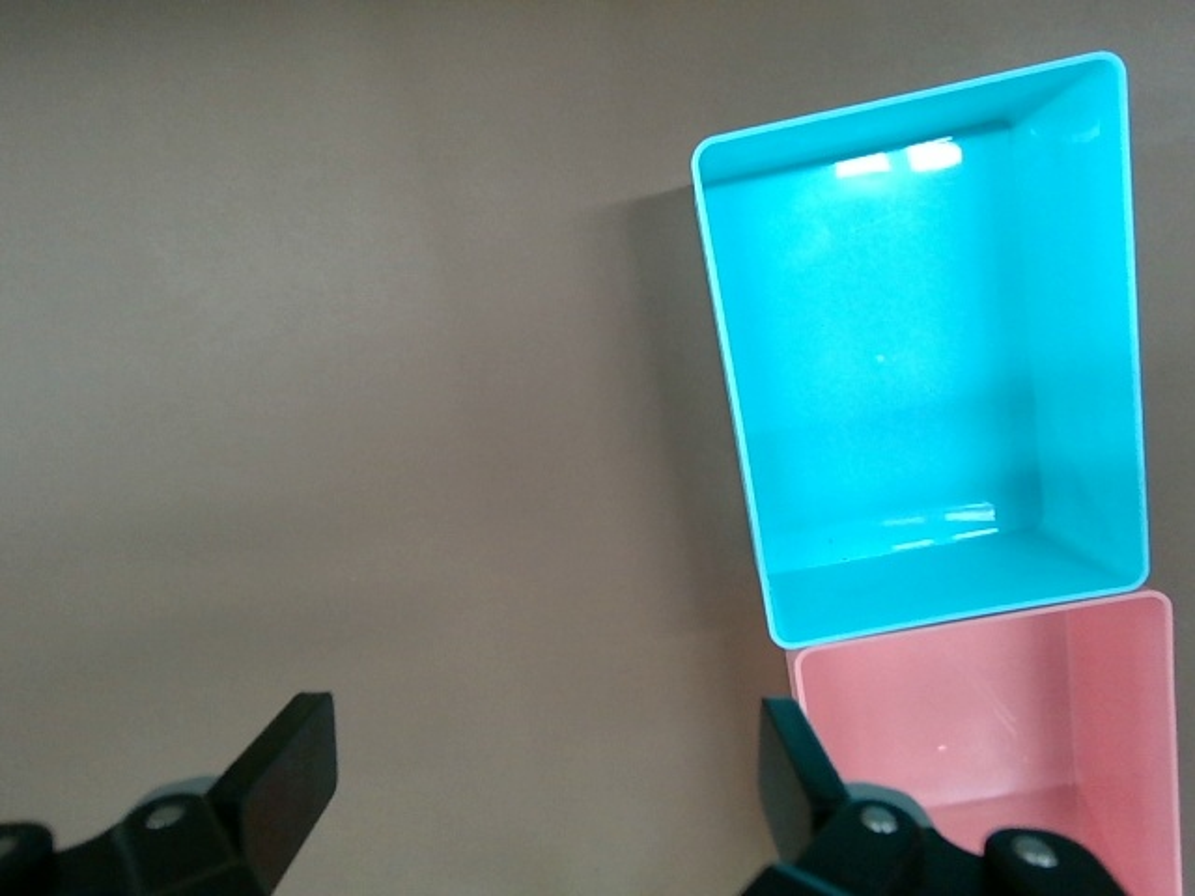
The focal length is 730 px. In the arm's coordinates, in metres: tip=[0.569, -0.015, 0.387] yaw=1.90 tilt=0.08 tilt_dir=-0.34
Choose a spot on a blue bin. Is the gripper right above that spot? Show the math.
Blue bin: at (899, 357)
Where the gripper would land: (609, 436)
Error right in the picture ≈ 0.212 m
Error up in the picture ≈ 0.058 m
Picture right, in the arm's axes = (cos(yaw), sin(yaw)) = (cos(1.90), sin(1.90)) = (-0.323, 0.946)
Picture up, in the arm's axes = (-sin(yaw), cos(yaw)) = (-0.946, -0.323)
Move = error right · picture right + error up · picture up = 0.212 · (-0.323, 0.946) + 0.058 · (-0.946, -0.323) = (-0.123, 0.182) m
Goal = tip + move = (0.569, -0.015) + (-0.123, 0.182) = (0.446, 0.167) m
Distance to move = √((-0.123)² + 0.182²) = 0.220 m
Lined up (within 0.02 m)? 0.220 ≥ 0.02, so no
